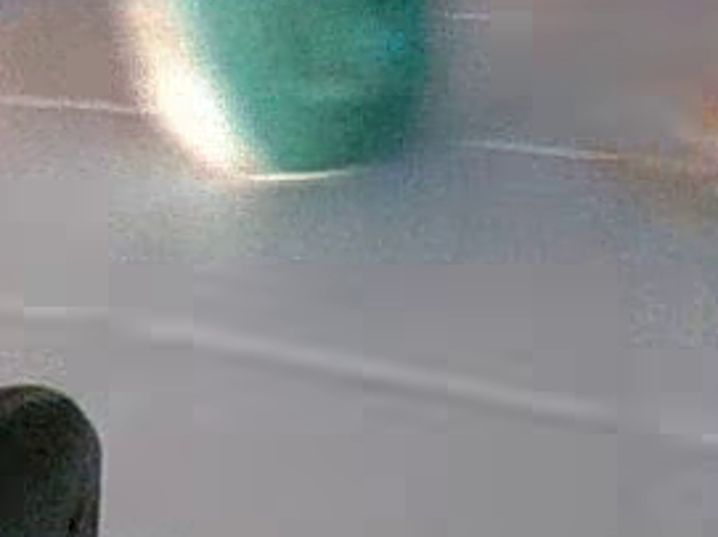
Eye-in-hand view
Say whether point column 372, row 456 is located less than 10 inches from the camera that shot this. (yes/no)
Yes
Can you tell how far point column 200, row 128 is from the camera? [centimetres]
26.1 centimetres
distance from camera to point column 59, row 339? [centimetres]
21.8 centimetres
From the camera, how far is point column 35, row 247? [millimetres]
255 millimetres
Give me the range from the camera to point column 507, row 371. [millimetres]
202 millimetres
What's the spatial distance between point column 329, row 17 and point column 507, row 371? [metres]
0.090 metres
